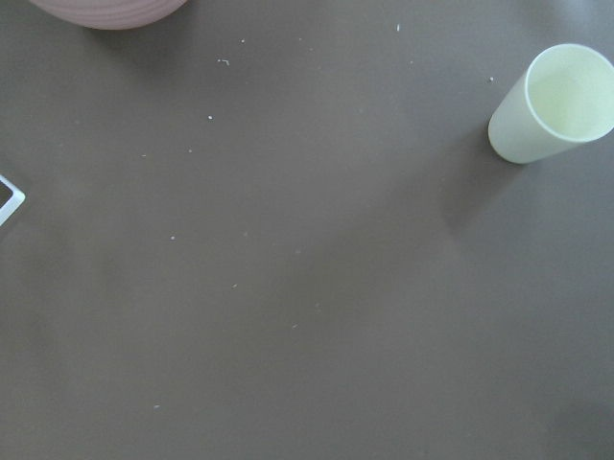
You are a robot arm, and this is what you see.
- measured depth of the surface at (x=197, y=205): 373 mm
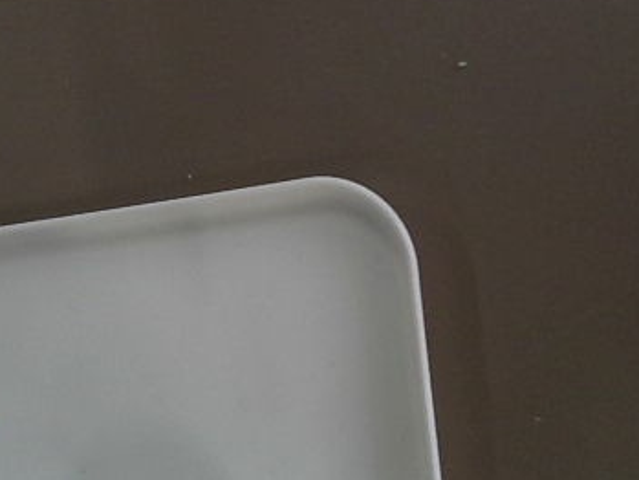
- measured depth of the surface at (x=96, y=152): 341 mm
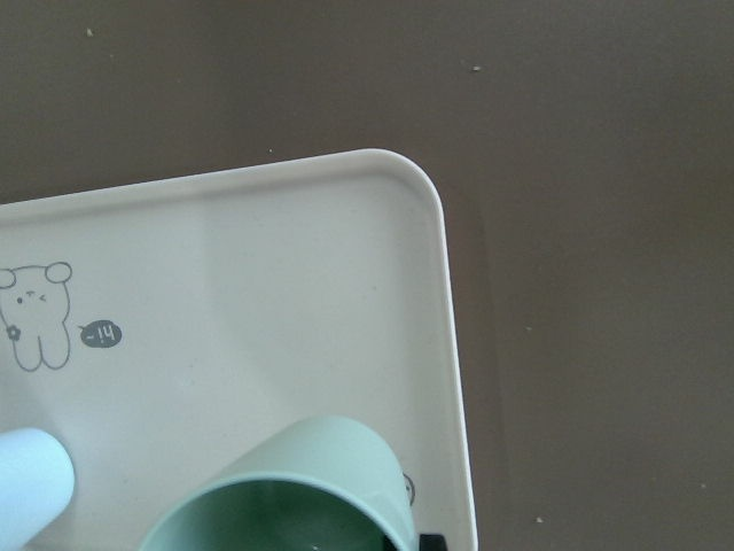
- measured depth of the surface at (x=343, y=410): 245 mm
